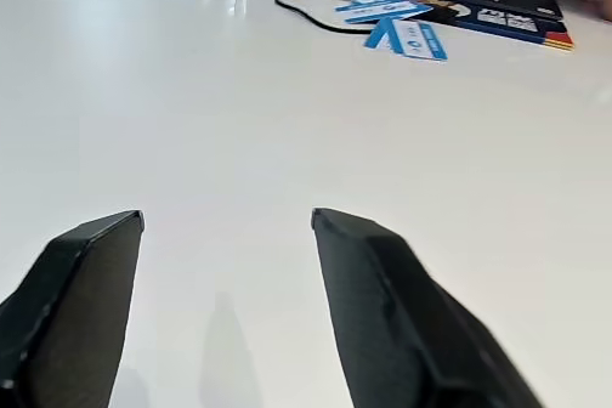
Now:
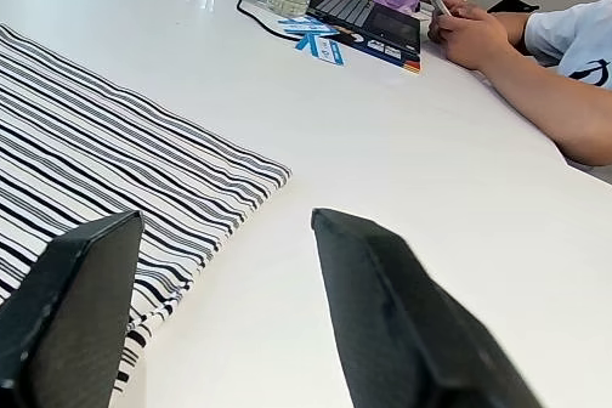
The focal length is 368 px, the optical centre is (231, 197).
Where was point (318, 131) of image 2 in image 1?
[428, 209]
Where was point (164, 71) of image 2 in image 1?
[150, 131]
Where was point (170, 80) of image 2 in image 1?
[157, 149]
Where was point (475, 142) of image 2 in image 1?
out of view
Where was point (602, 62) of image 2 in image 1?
out of view
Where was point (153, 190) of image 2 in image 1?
out of view
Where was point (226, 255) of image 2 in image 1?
out of view
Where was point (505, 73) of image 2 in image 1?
out of view
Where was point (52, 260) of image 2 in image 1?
on the gripper
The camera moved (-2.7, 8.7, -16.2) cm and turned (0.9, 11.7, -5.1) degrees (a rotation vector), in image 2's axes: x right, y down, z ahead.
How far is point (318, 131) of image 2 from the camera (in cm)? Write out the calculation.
In image 1: (428, 209)
Lens distortion: small
Without the rotation = (428, 209) rotated by (-0.9, -11.7, 5.1) degrees = (338, 227)
Shift in y = 227 - 131 = 96 px
Pixels from centre = 227 - 197 = 30 px
Depth = (focal length * move down - pixels from centre * move ahead) / shift = (368 * 8.7 - 30 * (-16.2)) / 96 = (3201.6 - (-486)) / 96 = 3687.6 / 96 = 38.4 cm
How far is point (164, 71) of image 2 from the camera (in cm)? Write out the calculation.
In image 1: (150, 131)
Lens distortion: small
Without the rotation = (150, 131) rotated by (-0.9, -11.7, 5.1) degrees = (73, 122)
Shift in x = 73 - 164 = -91 px
Pixels from centre = 73 - 231 = -158 px
Depth = (focal length * move right - pixels from centre * move ahead) / shift = (368 * (-2.7) - (-158) * (-16.2)) / (-91) = (-993.6 - 2559.6) / (-91) = -3553.2 / (-91) = 39.0 cm
